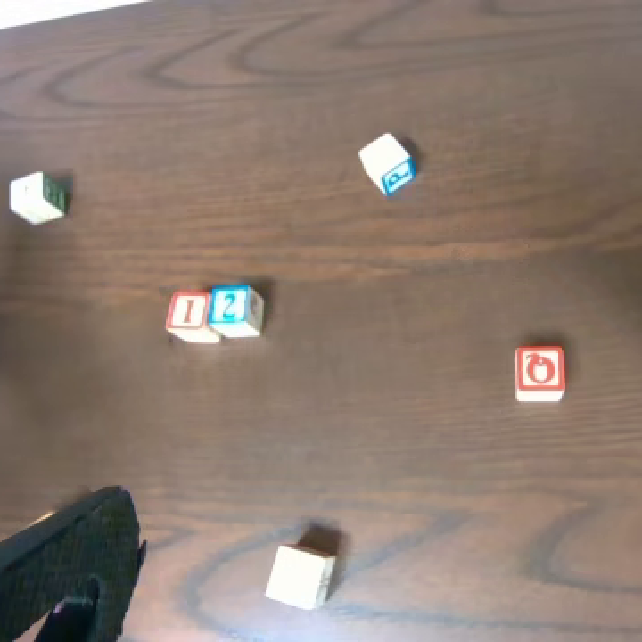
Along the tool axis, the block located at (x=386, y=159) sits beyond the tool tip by three hundred ninety millimetres.
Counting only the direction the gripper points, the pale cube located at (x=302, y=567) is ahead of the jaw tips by one hundred eighty-eight millimetres.
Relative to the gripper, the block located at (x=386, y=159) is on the left.
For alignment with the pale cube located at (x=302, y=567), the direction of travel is left.
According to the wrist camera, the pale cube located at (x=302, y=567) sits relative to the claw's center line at two hundred seventeen millimetres down.
